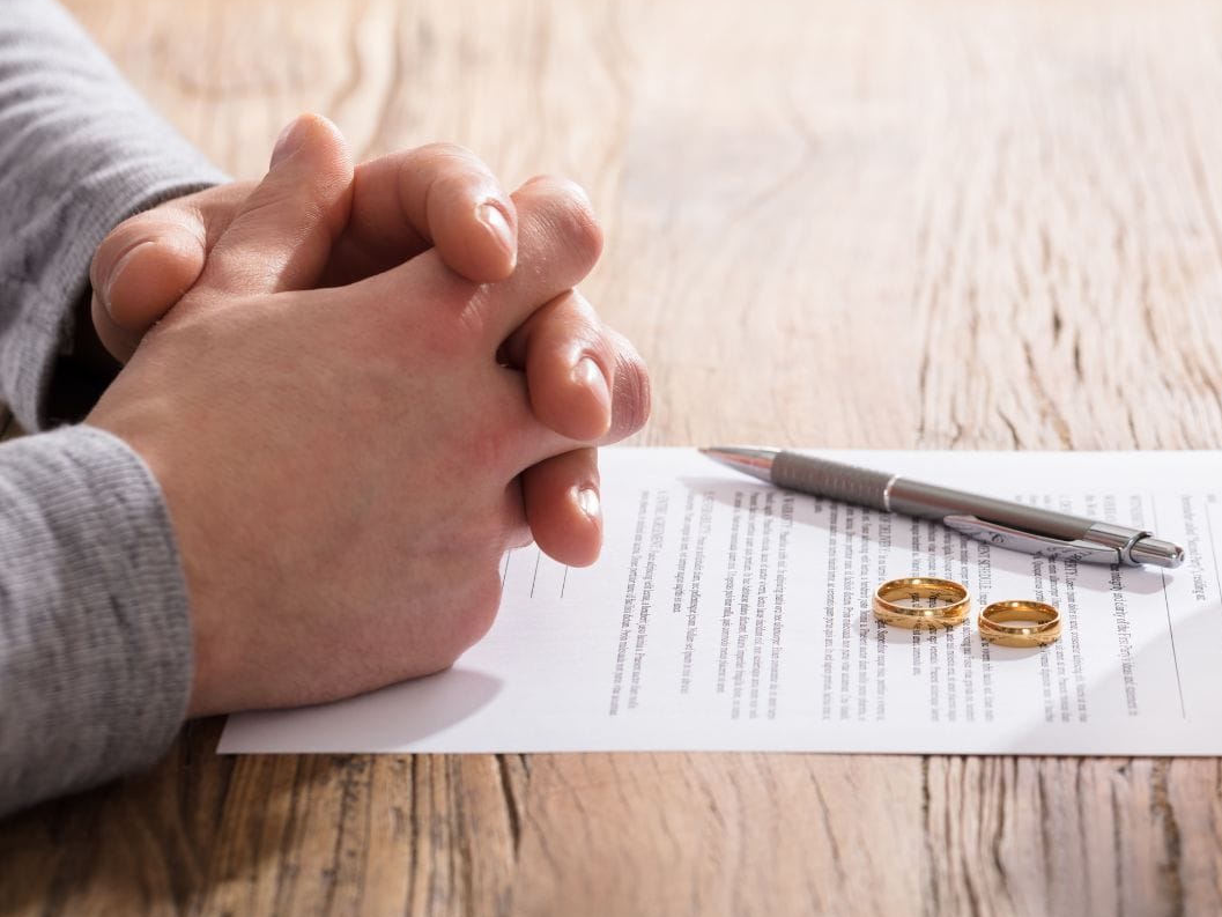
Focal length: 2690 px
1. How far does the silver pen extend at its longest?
12.3cm
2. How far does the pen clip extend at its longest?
4.5cm
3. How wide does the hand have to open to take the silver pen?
0.9cm
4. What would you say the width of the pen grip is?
0.9cm
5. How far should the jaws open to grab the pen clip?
0.5cm
